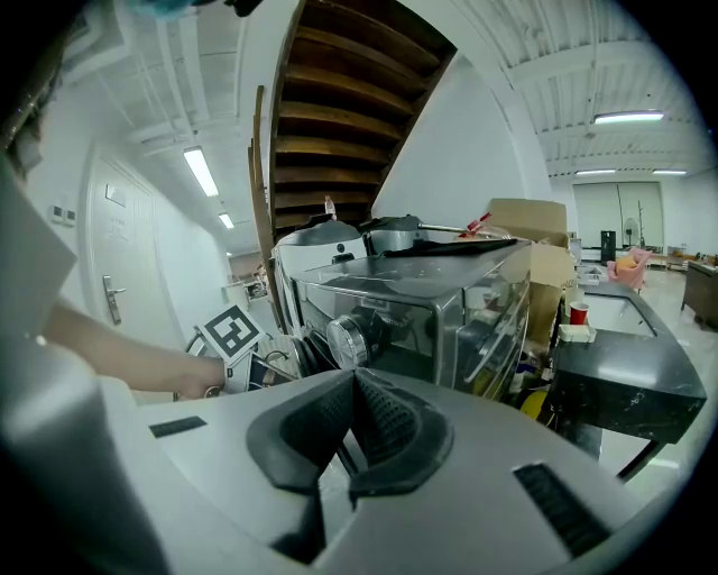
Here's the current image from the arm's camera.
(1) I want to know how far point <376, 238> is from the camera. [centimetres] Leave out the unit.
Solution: 134.9
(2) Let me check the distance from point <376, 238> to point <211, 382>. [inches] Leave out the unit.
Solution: 52.7
